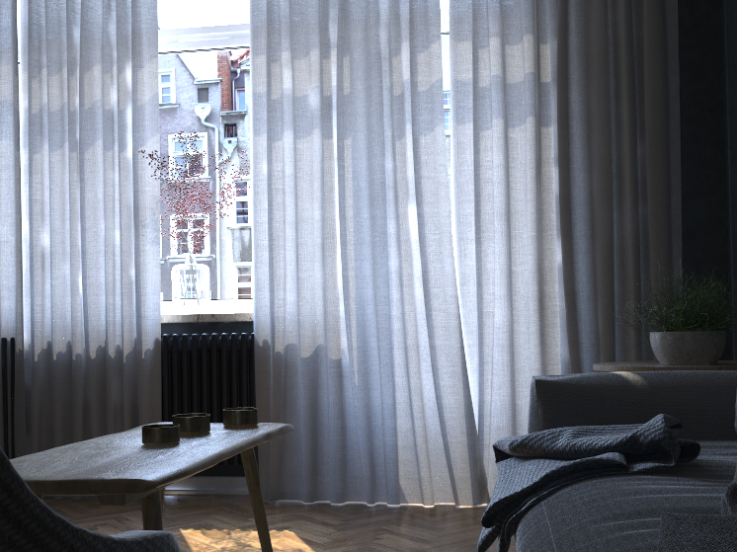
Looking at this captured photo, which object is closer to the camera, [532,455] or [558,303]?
[532,455]

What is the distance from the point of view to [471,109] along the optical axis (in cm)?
379

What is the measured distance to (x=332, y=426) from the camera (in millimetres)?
3736

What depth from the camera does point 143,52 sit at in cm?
400

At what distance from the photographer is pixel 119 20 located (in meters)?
4.00

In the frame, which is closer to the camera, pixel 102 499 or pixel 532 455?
pixel 102 499

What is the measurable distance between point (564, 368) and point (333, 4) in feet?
6.15

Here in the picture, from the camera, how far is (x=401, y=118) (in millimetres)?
3774

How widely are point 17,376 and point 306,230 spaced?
4.96 ft

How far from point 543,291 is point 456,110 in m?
0.86

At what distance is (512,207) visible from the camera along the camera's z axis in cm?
370

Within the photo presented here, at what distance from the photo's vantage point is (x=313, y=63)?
3.91 metres

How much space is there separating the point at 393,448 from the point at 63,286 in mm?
1679

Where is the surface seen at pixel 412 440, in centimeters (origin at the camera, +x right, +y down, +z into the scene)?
(19, 70, 369)

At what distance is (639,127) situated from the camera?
370 centimetres

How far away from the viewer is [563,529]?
1535 millimetres

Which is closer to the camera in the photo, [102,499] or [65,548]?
[65,548]

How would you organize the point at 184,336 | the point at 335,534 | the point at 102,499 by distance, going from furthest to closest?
the point at 184,336 > the point at 335,534 > the point at 102,499

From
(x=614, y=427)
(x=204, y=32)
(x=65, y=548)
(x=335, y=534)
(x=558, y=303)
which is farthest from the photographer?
(x=204, y=32)

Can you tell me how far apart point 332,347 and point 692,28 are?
6.81ft

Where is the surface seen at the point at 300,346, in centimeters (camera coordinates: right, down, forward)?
(-29, 30, 379)

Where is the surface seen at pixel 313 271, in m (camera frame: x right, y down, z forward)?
(-0.24, -0.02, 3.83)

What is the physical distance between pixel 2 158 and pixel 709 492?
3574mm
